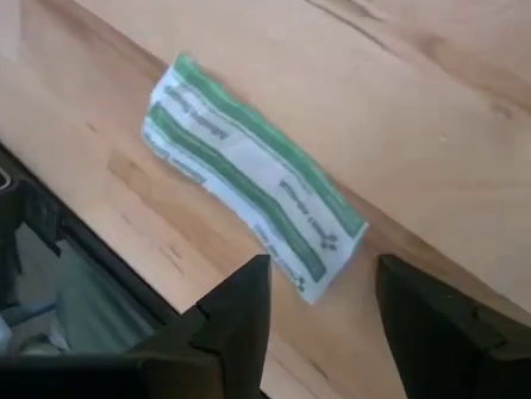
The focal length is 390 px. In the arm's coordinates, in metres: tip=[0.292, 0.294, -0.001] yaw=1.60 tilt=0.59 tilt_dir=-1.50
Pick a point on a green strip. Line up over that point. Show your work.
Green strip: at (183, 138)
Going straight down, the gripper lands at: (340, 258)
Offset right in the picture ≈ -0.058 m
Offset up in the picture ≈ 0.029 m
Picture right, in the arm's axes = (cos(yaw), sin(yaw)) = (cos(1.60), sin(1.60)) = (-0.029, 1.000)
Picture up, in the arm's axes = (-sin(yaw), cos(yaw)) = (-1.000, -0.029)
Move = offset right · picture right + offset up · picture up = -0.058 · (-0.029, 1.000) + 0.029 · (-1.000, -0.029) = (-0.027, -0.059) m
Target = tip + move = (0.292, 0.294) + (-0.027, -0.059) = (0.265, 0.235) m
Length of the move = √((-0.027)² + (-0.059)²) = 0.065 m
Lined up already (within 0.02 m)? 0.065 ≥ 0.02, so no
